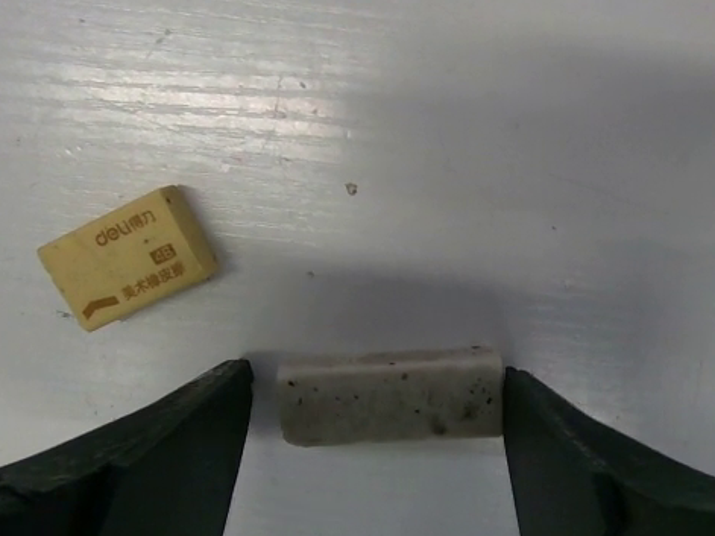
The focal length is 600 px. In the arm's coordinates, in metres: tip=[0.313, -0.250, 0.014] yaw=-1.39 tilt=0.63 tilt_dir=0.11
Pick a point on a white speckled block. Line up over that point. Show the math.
White speckled block: at (387, 395)
Where the gripper would land: (372, 378)
Offset right in the picture: about 0.005 m
Offset up in the picture: about -0.002 m
Picture right, in the arm's axes = (cos(yaw), sin(yaw)) = (cos(-1.39), sin(-1.39)) = (0.180, -0.984)
Picture up, in the arm's axes = (-sin(yaw), cos(yaw)) = (0.984, 0.180)
Move = offset right * picture right + offset up * picture up = 0.005 * (0.180, -0.984) + (-0.002) * (0.984, 0.180) = (-0.001, -0.005) m
Target = tip + move = (0.313, -0.250) + (-0.001, -0.005) = (0.312, -0.255) m
Length of the move = sqrt((-0.001)^2 + (-0.005)^2) = 0.005 m
Lined up before moving (within 0.02 m)? 0.005 < 0.02, so yes
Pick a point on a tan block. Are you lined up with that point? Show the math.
Tan block: at (129, 257)
Where the gripper would land: (372, 378)
Offset right in the picture: about -0.053 m
Offset up in the picture: about 0.033 m
Picture right, in the arm's axes = (cos(yaw), sin(yaw)) = (cos(-1.39), sin(-1.39)) = (0.180, -0.984)
Picture up, in the arm's axes = (-sin(yaw), cos(yaw)) = (0.984, 0.180)
Move = offset right * picture right + offset up * picture up = -0.053 * (0.180, -0.984) + 0.033 * (0.984, 0.180) = (0.023, 0.058) m
Target = tip + move = (0.313, -0.250) + (0.023, 0.058) = (0.336, -0.192) m
Length of the move = sqrt(0.023^2 + 0.058^2) = 0.062 m
Lined up (within 0.02 m)? 0.062 >= 0.02, so no
